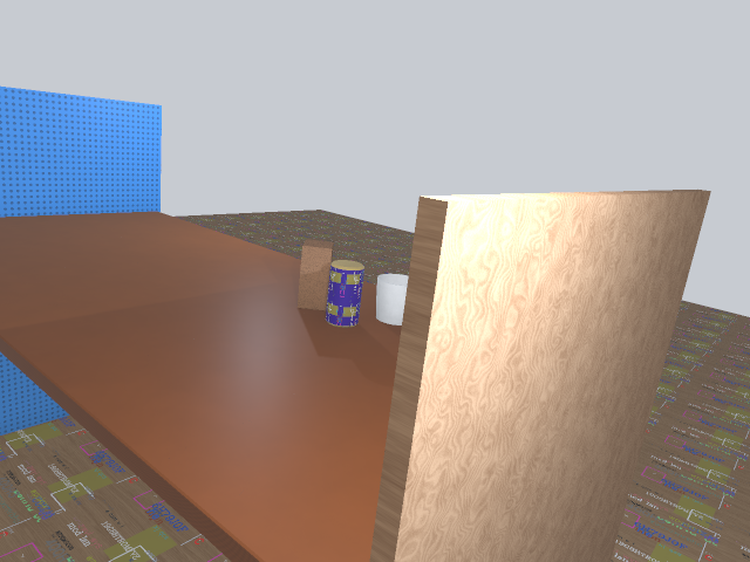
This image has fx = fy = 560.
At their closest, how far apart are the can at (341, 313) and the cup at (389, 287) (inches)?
1.8

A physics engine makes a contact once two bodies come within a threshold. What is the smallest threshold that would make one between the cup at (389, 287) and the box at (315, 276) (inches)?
3.9

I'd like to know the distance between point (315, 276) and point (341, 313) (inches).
4.7

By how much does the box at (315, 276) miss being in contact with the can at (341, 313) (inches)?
1.5

